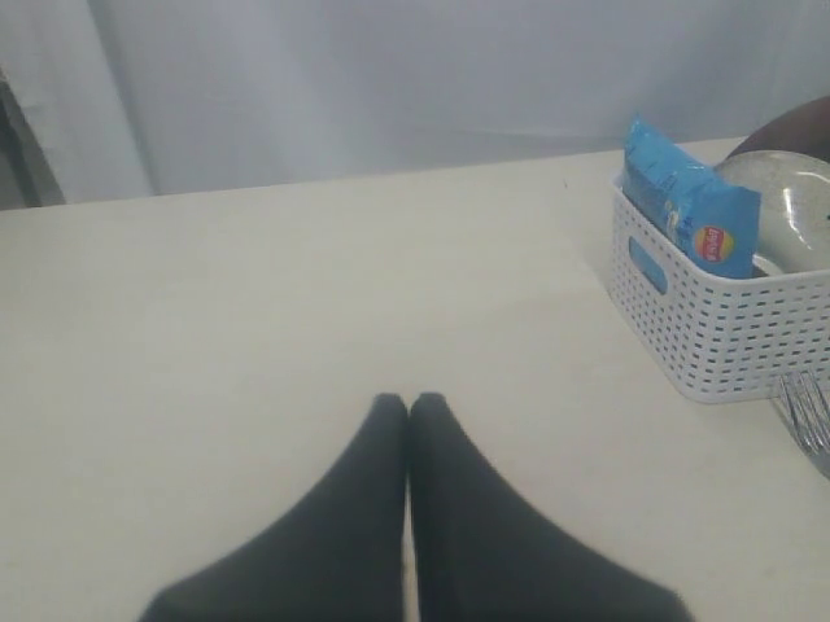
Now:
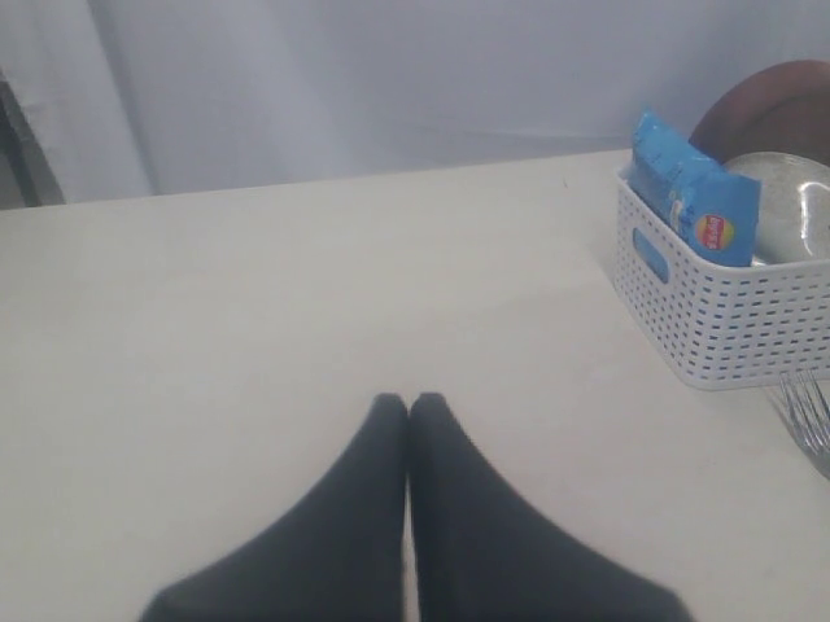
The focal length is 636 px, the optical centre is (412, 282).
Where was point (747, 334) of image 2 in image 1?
[748, 347]
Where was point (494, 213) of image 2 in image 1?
[494, 217]
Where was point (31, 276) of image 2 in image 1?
[28, 280]
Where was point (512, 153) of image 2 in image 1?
[514, 154]
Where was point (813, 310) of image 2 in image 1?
[815, 321]
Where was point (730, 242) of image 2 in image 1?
[730, 254]
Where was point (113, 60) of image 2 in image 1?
[113, 60]
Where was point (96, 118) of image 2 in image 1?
[96, 119]
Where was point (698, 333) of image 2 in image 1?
[698, 346]
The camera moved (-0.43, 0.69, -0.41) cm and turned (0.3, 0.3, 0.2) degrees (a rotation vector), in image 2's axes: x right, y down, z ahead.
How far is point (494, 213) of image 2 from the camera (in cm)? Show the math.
In image 1: (494, 217)
Lens distortion: small
With the camera's turn undone = (494, 217) rotated by (-0.3, -0.3, -0.2) degrees = (490, 220)
Parallax in y = 220 − 213 = 7 px, too small to triangulate
Depth ≈ 58.6 cm
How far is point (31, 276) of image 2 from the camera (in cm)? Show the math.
In image 1: (28, 280)
Lens distortion: small
With the camera's turn undone = (28, 280) rotated by (-0.3, -0.3, -0.2) degrees = (23, 285)
Parallax in y = 285 − 276 = 9 px, too small to triangulate
Depth ≈ 52.4 cm
